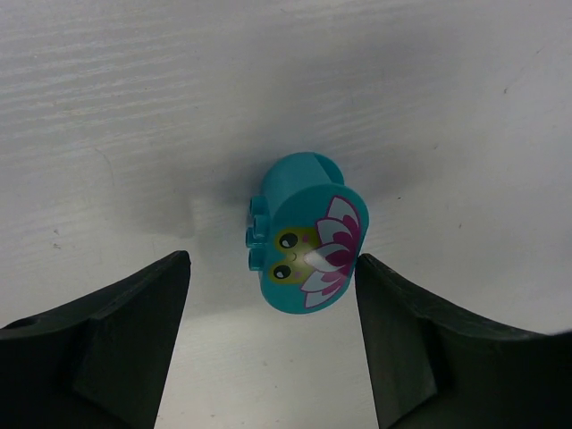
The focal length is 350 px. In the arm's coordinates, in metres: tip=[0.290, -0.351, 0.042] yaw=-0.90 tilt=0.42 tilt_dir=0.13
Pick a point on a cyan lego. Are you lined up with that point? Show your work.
Cyan lego: at (304, 234)
Spot straight below the gripper: (269, 259)
Offset right in the picture ≈ 0.010 m
Offset up in the picture ≈ 0.022 m
Picture right, in the arm's axes = (cos(yaw), sin(yaw)) = (cos(-0.90), sin(-0.90)) = (0.622, -0.783)
Picture up, in the arm's axes = (-sin(yaw), cos(yaw)) = (0.783, 0.622)
Move = offset right × picture right + offset up × picture up = 0.010 × (0.622, -0.783) + 0.022 × (0.783, 0.622) = (0.023, 0.006) m
New position = tip + move = (0.290, -0.351) + (0.023, 0.006) = (0.313, -0.345) m
Length of the move = √(0.023² + 0.006²) = 0.024 m
Lined up (within 0.02 m)? 0.024 ≥ 0.02, so no
